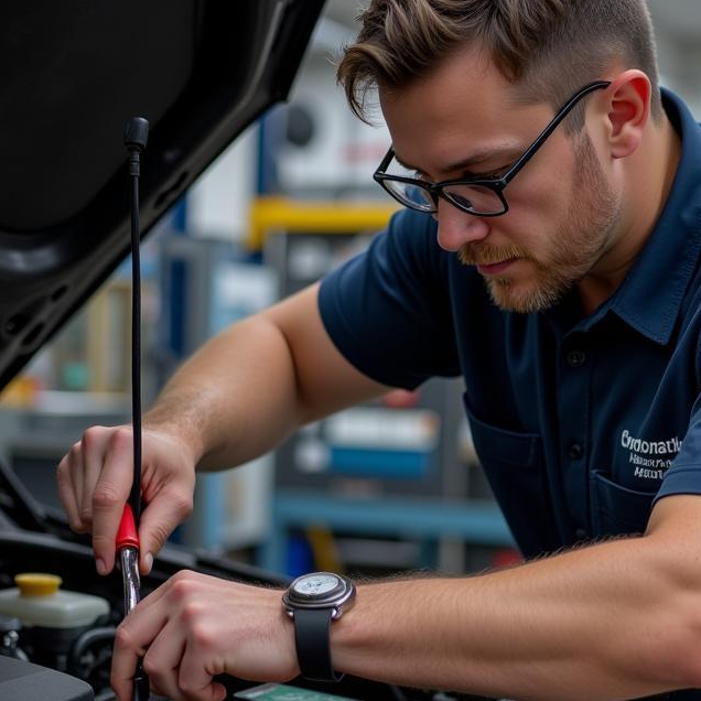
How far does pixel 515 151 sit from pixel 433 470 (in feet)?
16.2

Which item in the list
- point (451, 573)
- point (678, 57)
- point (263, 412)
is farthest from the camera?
point (678, 57)

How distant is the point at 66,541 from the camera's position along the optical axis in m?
1.78

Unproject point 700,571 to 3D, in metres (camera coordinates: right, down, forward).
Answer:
(0.28, 0.18, 1.02)

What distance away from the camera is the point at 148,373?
588 centimetres

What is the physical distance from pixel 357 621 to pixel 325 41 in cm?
820

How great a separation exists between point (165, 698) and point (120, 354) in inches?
199

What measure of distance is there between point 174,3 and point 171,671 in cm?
82

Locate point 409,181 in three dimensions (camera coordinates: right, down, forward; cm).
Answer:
(6, -17, 133)

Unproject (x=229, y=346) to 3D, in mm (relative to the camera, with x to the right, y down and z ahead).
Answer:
(-171, -5, 1832)

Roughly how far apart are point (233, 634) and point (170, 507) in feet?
1.13

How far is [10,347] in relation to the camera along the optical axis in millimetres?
1868

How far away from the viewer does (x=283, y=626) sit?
111cm

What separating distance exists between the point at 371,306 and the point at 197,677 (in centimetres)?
81

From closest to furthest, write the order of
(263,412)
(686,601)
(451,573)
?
(686,601) → (451,573) → (263,412)

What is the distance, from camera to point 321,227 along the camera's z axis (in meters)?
6.57

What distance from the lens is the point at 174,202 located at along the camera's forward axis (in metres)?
1.83

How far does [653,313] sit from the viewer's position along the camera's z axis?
1390 millimetres

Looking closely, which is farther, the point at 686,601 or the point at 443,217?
the point at 443,217

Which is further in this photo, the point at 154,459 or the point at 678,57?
the point at 678,57

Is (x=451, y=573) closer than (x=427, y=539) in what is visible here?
Yes

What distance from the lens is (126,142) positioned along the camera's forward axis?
128 cm

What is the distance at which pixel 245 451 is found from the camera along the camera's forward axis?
1.78 m
